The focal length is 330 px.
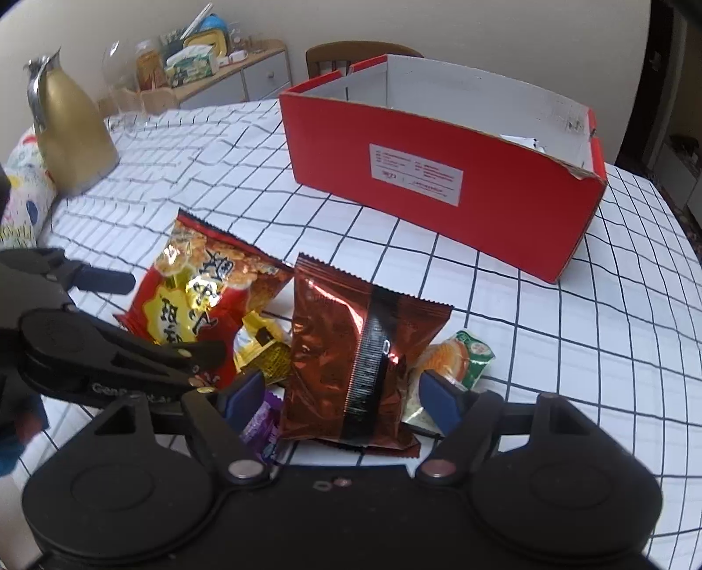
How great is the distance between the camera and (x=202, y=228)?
21.1 centimetres

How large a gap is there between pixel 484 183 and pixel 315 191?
0.180m

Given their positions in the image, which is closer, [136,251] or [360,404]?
[360,404]

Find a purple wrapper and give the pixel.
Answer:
[264,420]

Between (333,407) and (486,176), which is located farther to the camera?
(486,176)

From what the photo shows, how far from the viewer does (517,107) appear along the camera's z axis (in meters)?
0.305

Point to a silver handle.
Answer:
[35,90]

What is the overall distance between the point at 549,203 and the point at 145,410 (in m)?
0.244

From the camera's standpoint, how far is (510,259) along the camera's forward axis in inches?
9.66

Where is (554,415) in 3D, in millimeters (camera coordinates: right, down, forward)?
(59, 33, 74)

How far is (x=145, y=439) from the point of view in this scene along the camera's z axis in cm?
5.9

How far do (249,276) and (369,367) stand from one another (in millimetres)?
99

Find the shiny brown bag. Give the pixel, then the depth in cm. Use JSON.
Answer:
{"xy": [365, 350], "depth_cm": 14.9}

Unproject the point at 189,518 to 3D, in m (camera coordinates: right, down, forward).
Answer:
(-0.025, 0.036, 0.040)

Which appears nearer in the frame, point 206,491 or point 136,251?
point 206,491

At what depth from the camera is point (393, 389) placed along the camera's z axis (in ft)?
0.481

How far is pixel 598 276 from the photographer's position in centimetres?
23.5

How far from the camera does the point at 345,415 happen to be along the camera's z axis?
0.145m

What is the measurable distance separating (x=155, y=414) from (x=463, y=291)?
0.219 meters

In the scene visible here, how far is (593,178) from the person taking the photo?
150 millimetres
